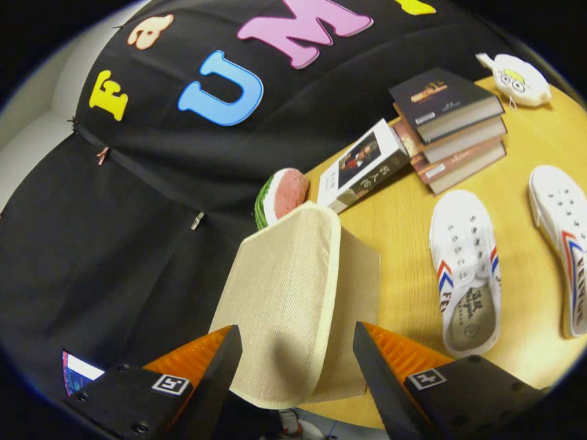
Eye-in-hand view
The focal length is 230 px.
Prompt: does the camera sit more than 10 inches from the point at (296, 382)
Yes or no?
Response: no

Prompt: Depth estimate for the watermelon-slice toy at pixel (283, 194), please. In inches, please.
Response: 25.5

Prompt: how much farther is the point at (226, 203) compared to the yellow wooden table at pixel (395, 227)
In inches, please.
Response: 30.2

Prompt: depth of the beige woven-fabric storage box lid at pixel (283, 303)
In inches, please.
Response: 8.0

